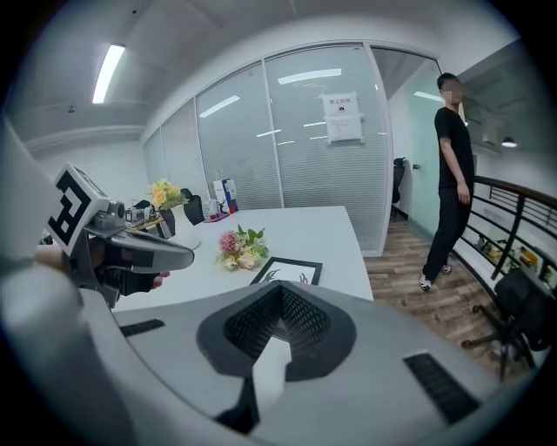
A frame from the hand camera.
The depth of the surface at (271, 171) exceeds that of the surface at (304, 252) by 3.3 ft.
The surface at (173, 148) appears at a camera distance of 6.0 ft.
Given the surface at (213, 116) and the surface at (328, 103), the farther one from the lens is the surface at (213, 116).
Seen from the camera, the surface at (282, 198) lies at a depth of 5.0 ft.
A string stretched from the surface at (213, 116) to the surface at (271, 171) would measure 3.8 ft.
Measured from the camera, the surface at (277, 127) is 4.1 ft away.
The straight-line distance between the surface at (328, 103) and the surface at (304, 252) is 4.6 ft.
